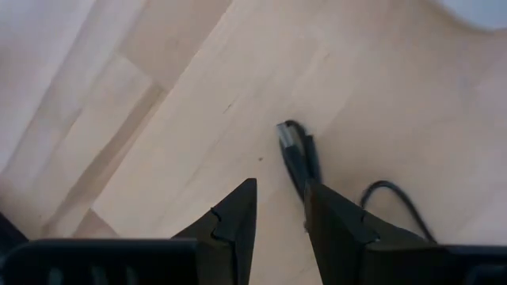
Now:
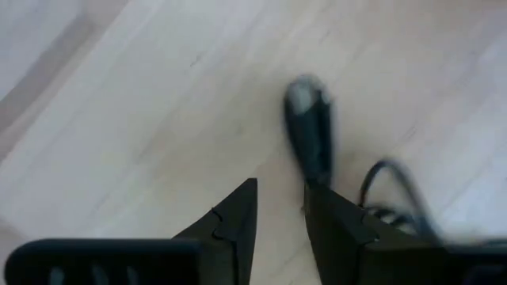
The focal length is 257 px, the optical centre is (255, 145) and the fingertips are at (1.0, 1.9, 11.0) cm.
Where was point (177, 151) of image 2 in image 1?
[215, 175]
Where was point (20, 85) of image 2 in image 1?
[117, 135]
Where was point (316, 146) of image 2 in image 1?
[305, 169]
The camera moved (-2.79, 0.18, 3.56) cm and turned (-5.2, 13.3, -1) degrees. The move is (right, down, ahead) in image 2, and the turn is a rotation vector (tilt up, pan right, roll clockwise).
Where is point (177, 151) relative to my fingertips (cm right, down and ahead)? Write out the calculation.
Match in image 1: (215, 175)
Lens distortion: small
With the camera's turn undone = (215, 175) rotated by (5.2, -13.3, 1) degrees = (151, 151)
Shift in x = 151 − 177 = -26 px
Pixels from centre = 151 − 255 = -104 px
Depth = (focal length × move right − pixels from centre × move ahead) / shift = (257 × (-2.79) − (-104) × 3.56) / (-26) = (-717.03 − (-370.24)) / (-26) = -346.79 / (-26) = 13.3 cm
Right of the camera = (x − centre x) × depth / focal length = (177 − 255) × 13.3 / 257 = -4.0 cm
Down from the camera = (y − centre y) × depth / focal length = (151 − 145) × 13.3 / 257 = 0.3 cm
Offset = (right, down, depth) − fingertips = (-4.0, 0.3, 13.3) − (1.0, 1.9, 11.0) = (-5.0, -1.6, 2.3) cm
Would closing now pinch that exact spot? no
